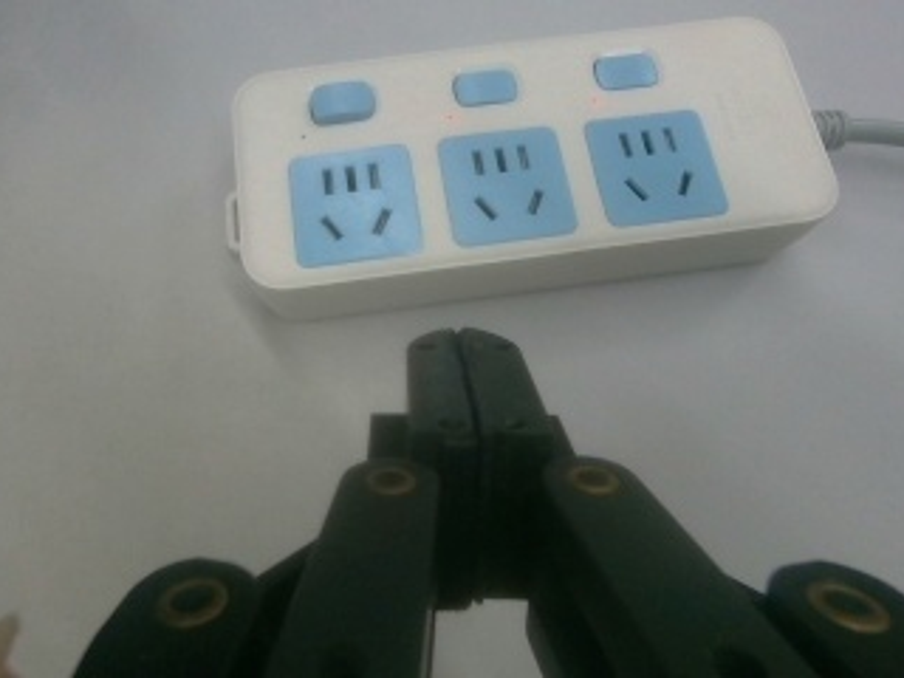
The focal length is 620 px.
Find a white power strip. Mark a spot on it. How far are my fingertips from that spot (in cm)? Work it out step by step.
Where the fingertips would meet: pixel (451, 374), depth ≈ 11.2 cm
White power strip: pixel (605, 156), depth ≈ 17.2 cm
Ahead = object depth − fingertip depth = 17.2 − 11.2 = 6.0 cm
Right of the fingertips ≈ 4.8 cm
Down from the fingertips ≈ -5.8 cm
Total distance = √(ahead² + right² + down²) = √(6.0² + 4.8² + (-5.8)²) = 9.6 cm
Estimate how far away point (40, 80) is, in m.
0.217
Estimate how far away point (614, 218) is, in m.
0.167
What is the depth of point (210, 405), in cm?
18.5
